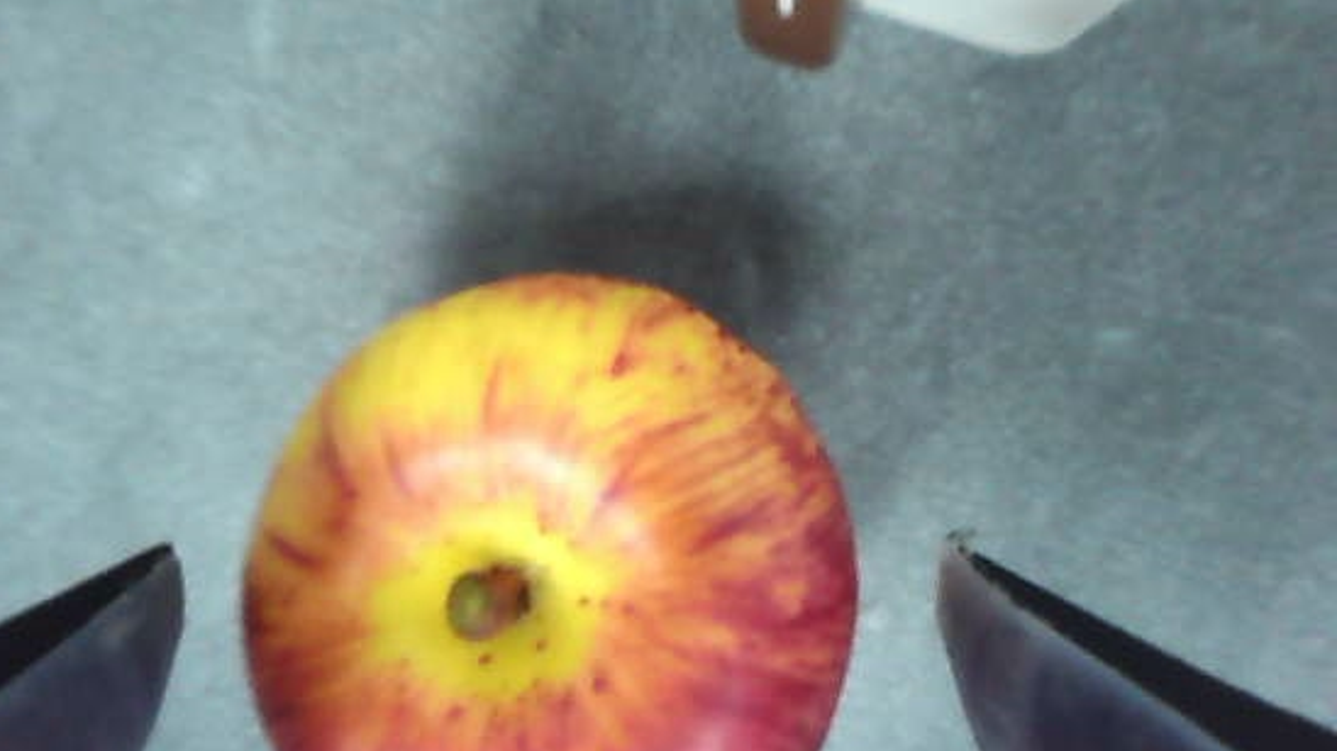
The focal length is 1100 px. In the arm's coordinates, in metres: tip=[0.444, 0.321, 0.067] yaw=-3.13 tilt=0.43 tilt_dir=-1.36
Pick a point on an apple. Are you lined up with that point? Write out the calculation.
Apple: pixel (547, 596)
Going straight down, the gripper lands at: (574, 574)
Error right in the picture ≈ 0.000 m
Error up in the picture ≈ 0.002 m
Picture right, in the arm's axes = (cos(yaw), sin(yaw)) = (cos(-3.13), sin(-3.13)) = (-1.000, -0.012)
Picture up, in the arm's axes = (-sin(yaw), cos(yaw)) = (0.012, -1.000)
Move = error right · picture right + error up · picture up = 0.000 · (-1.000, -0.012) + 0.002 · (0.012, -1.000) = (0.000, -0.002) m
New position = tip + move = (0.444, 0.321) + (0.000, -0.002) = (0.444, 0.319) m
Distance to move = √(0.000² + (-0.002)²) = 0.002 m
Lined up (within 0.02 m)? 0.002 < 0.02, so yes
